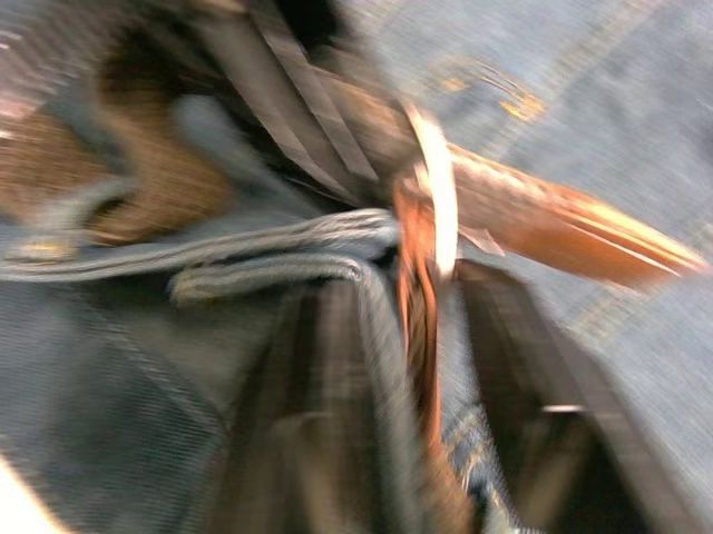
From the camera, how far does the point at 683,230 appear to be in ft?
0.608

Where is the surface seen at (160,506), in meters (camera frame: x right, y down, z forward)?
(-0.055, 0.069, 0.122)

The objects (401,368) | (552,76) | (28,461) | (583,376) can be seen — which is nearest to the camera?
(583,376)

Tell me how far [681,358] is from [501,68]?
0.145m

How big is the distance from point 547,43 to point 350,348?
8.17 inches

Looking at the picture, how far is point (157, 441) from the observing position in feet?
0.410

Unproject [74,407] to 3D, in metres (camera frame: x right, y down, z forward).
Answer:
(-0.083, 0.043, 0.127)

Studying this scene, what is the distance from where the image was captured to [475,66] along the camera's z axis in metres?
0.200

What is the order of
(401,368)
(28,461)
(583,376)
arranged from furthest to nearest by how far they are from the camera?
1. (28,461)
2. (401,368)
3. (583,376)

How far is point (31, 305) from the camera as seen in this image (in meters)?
0.129

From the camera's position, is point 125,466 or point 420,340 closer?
point 420,340

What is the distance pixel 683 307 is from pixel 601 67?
0.390 ft

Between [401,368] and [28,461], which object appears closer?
[401,368]

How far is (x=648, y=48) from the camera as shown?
218mm

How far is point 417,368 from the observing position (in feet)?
0.288

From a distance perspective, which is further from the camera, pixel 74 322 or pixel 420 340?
pixel 74 322

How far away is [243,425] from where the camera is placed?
0.060 meters

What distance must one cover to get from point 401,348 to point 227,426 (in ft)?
0.122

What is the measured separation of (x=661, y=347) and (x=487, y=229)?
120 millimetres

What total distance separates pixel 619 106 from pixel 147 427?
234 millimetres

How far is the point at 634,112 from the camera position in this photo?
20.3 cm

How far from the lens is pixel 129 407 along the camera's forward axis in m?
0.127

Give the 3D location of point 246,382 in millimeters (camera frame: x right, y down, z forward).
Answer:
(-16, 18, 66)
